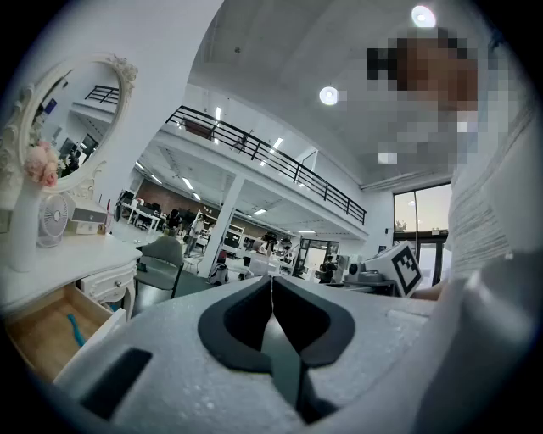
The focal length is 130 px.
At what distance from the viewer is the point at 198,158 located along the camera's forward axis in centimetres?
266.4

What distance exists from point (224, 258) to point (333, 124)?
17.193ft

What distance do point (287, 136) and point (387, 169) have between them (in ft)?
14.961

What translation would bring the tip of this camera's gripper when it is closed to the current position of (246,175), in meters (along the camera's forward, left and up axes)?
(2.848, 0.612, 0.978)

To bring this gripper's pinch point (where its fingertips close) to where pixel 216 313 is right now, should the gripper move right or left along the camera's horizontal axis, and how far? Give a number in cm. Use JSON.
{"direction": "left", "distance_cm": 3.5}

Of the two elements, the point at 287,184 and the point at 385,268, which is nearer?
the point at 385,268

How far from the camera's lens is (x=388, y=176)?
463.2cm

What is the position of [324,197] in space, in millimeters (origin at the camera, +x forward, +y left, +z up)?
(4128, -1781, 590)

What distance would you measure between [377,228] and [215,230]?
19.811 ft

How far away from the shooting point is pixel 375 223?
4.703 meters

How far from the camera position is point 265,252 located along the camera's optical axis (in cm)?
304.3

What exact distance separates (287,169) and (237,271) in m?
3.051

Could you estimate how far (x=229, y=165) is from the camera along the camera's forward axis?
2.809 metres

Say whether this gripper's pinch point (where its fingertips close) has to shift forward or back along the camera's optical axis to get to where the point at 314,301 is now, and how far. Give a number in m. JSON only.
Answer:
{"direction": "back", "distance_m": 0.048}

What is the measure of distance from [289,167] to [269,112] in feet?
6.496

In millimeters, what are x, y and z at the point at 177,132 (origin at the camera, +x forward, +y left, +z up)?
(2292, 2194, 1916)

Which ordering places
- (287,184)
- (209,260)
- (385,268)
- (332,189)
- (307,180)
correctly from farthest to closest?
(332,189) → (307,180) → (287,184) → (209,260) → (385,268)

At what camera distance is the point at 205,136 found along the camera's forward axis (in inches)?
109.20

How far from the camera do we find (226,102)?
11.025 feet

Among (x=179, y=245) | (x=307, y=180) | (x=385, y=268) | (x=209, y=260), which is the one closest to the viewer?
(x=385, y=268)

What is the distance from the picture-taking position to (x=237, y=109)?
3.580 meters

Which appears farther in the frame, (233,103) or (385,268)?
(233,103)

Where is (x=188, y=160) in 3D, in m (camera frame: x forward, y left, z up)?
(3.036, 2.295, 1.495)

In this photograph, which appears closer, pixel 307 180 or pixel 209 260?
pixel 209 260

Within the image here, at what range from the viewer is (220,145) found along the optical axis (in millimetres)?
2705

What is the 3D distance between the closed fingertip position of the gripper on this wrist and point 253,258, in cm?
272.4

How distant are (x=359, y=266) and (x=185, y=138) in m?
3.567
